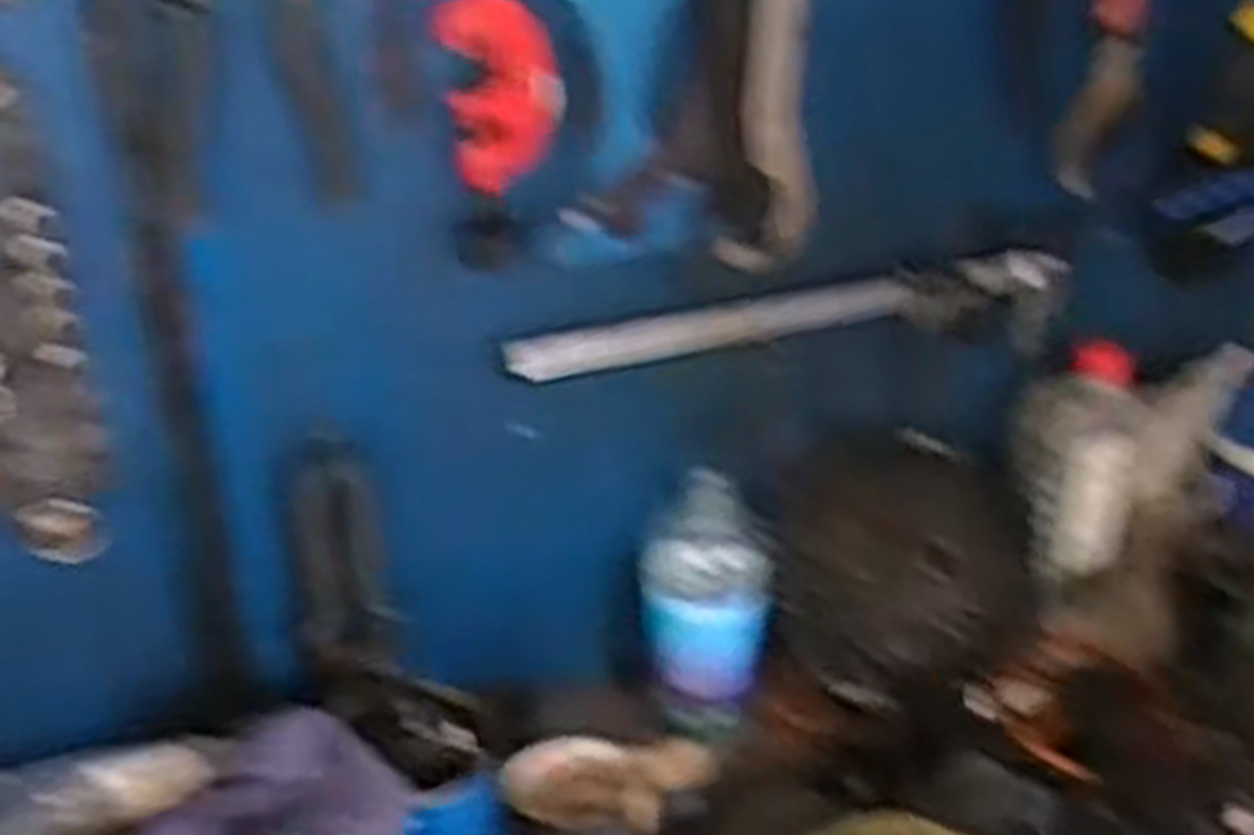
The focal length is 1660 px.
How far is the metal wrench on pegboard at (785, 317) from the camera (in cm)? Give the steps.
Endpoints: (504, 342), (1056, 299)
Actual size ≈ 35.4 cm
Size in pixels = sqrt((1056 - 504)^2 + (342 - 299)^2) = 554 px
Depth = focal length * actual size / size in pixels = 1660 * 35.4 / 554 = 106.1 cm
